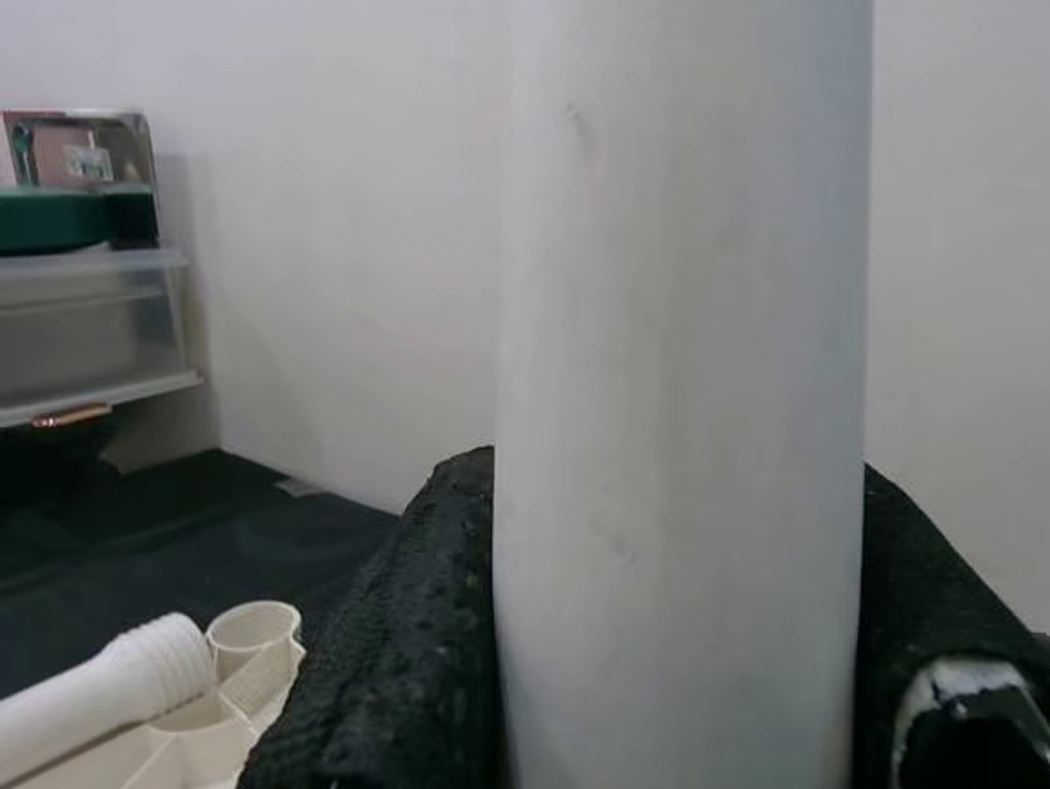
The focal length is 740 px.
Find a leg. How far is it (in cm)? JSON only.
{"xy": [682, 409], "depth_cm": 5.7}
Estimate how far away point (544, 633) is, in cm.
6.1
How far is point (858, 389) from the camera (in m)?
0.063
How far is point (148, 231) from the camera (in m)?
0.803
